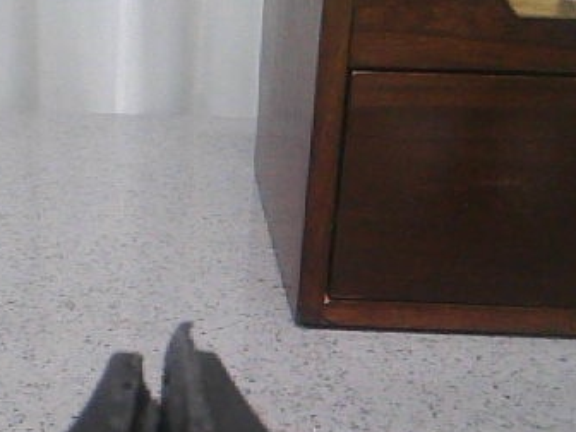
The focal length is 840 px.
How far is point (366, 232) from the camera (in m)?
0.355
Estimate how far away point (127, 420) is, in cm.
9.3
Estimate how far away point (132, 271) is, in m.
0.429
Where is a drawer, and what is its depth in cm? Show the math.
Pixel: (511, 191)
Edges: (521, 307), (529, 78)
Size in the image = sqrt((529 - 521)**2 + (307 - 78)**2) = 229 px
Actual size ~ 9.9 cm
Distance from the camera = focal length * actual size / size in the image = 840 * 9.9 / 229 = 36.3 cm
